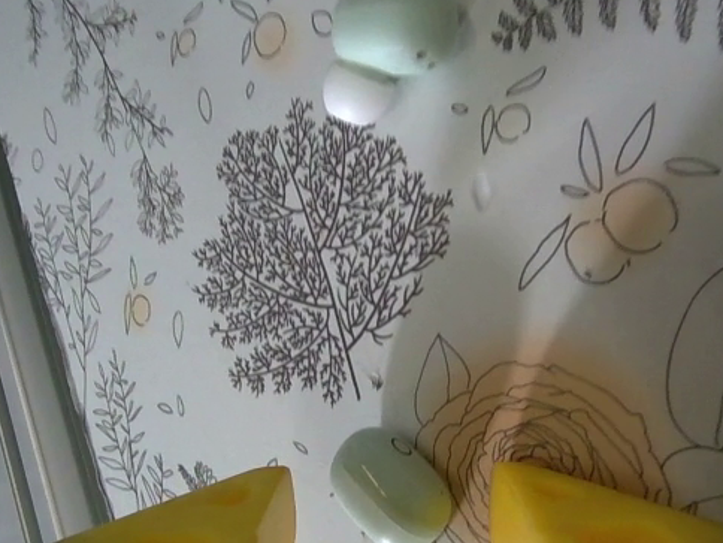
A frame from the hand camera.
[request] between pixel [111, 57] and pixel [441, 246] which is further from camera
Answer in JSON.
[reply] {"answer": "pixel [111, 57]"}
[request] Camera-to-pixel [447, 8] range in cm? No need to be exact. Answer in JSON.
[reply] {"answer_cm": 9}
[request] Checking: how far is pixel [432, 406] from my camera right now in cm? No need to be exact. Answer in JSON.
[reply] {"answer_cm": 10}
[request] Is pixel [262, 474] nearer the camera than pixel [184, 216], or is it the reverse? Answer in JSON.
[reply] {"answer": "pixel [262, 474]"}
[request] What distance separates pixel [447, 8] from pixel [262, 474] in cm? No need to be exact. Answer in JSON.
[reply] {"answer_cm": 8}
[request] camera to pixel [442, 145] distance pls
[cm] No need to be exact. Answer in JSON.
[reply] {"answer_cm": 10}
